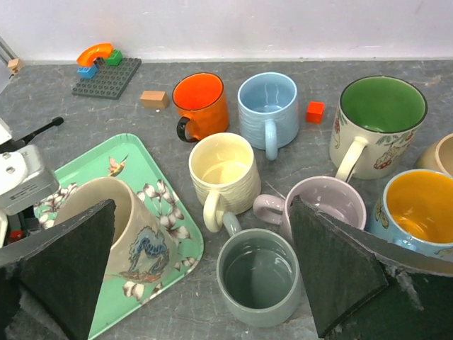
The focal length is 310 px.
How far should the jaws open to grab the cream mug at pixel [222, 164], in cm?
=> 9.0 cm
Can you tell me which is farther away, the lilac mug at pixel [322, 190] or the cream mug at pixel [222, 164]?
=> the cream mug
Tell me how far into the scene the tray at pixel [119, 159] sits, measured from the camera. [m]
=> 0.567 m
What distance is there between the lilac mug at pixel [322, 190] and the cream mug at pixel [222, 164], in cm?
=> 16.7 cm
